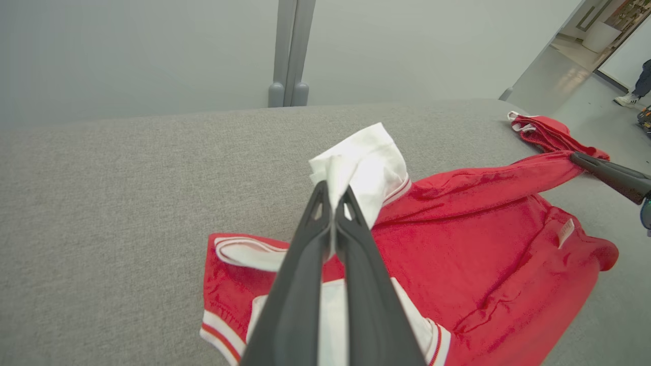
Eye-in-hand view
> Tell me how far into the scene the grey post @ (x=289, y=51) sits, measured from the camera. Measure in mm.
580 millimeters
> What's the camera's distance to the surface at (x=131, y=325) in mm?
158 millimeters
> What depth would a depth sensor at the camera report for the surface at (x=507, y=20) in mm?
758 millimeters
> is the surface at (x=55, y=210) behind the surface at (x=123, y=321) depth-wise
Yes
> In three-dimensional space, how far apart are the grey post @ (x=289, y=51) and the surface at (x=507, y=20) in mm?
708 millimeters
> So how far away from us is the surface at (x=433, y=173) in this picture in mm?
324 millimeters
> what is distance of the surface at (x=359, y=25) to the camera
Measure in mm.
595 millimeters
